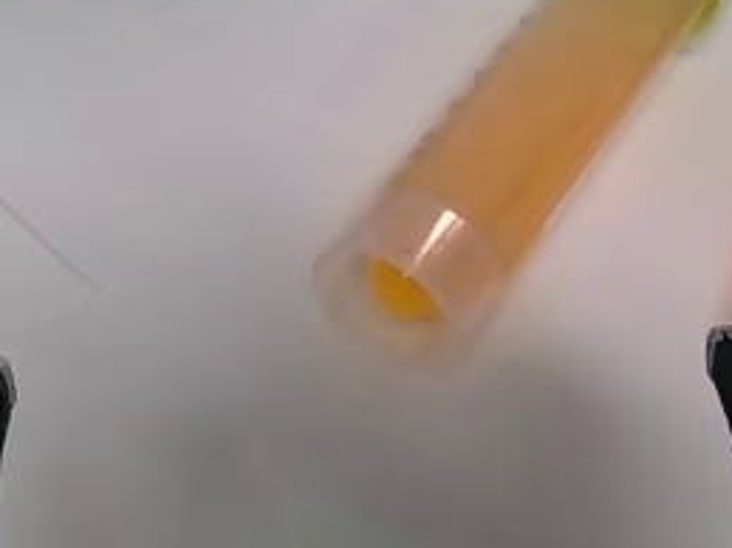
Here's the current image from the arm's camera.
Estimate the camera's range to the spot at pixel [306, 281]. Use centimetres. 18.7 cm
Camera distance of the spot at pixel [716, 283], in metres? 0.194 m
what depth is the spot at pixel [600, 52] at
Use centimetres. 19.6 cm
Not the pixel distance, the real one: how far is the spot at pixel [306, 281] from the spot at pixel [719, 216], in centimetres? 7.5 cm
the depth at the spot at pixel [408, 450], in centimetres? 16.7 cm
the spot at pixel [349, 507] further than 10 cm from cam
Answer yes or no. Yes
